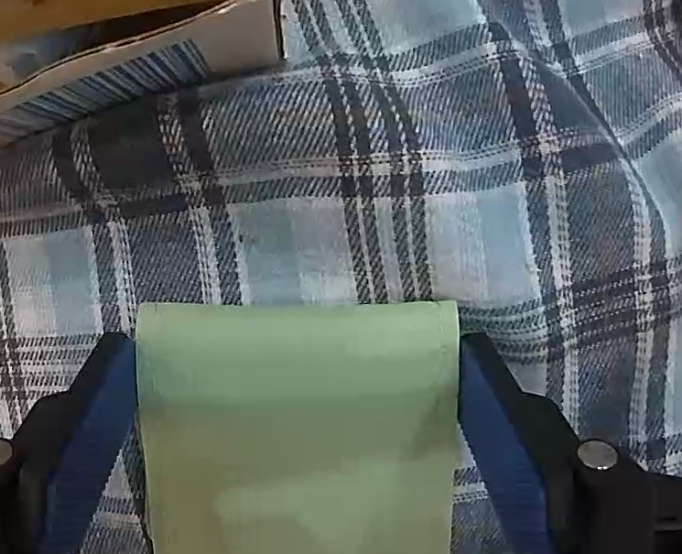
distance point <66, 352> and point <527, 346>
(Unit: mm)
Just about 111 mm.
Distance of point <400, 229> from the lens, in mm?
Close to 124 mm.
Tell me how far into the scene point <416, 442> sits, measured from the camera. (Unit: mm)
Point <416, 442> sits about 119 mm away.
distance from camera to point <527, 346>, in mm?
Looks like 128 mm.
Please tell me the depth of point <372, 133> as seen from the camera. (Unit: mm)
Depth: 119 mm.
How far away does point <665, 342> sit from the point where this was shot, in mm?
Approximately 121 mm.
